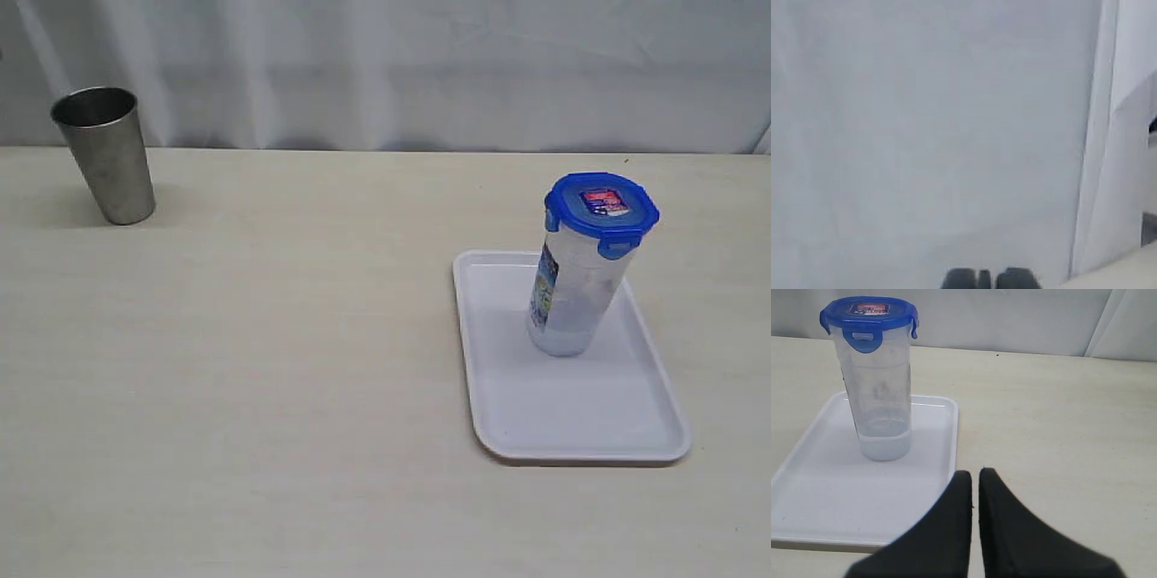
farther from camera: pixel (1155, 261) or pixel (1016, 195)?
A) pixel (1155, 261) B) pixel (1016, 195)
-> A
farther from camera: pixel (1124, 247) or pixel (884, 269)?
A) pixel (884, 269) B) pixel (1124, 247)
-> B
farther from camera: the curtain at (1145, 1) or pixel (1136, 241)?
A) the curtain at (1145, 1) B) pixel (1136, 241)
-> B
Distance of pixel (994, 40) from the lens?
A) 85.9 centimeters B) 55.8 centimeters
-> A
Camera distance of pixel (1005, 38)?
A) 443.2 centimeters B) 257.7 centimeters C) 149.9 centimeters D) 87.2 centimeters
-> D
How far is pixel (1005, 38) from the curtain at (1145, 1)?
A) 21.0 centimeters B) 10.2 centimeters
-> A
